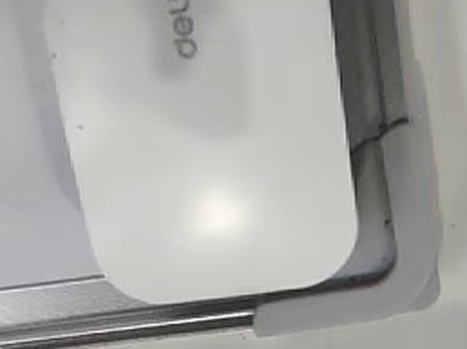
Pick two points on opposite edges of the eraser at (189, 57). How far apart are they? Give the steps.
Actual size ≈ 6.0 cm
Opposite edges: (53, 74), (334, 41)
Apparent size = sqrt((334 - 53)^2 + (74 - 41)^2) = 283 px
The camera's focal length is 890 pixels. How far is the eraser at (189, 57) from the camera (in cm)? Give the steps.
Depth = focal length * actual size / apparent size = 890 * 6.0 / 283 = 18.9 cm
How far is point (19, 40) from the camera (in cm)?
22.2
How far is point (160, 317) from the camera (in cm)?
22.7
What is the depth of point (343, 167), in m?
0.192
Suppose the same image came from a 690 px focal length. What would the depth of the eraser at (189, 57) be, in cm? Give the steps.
Depth = focal length * actual size / apparent size = 690 * 6.0 / 283 = 14.6 cm
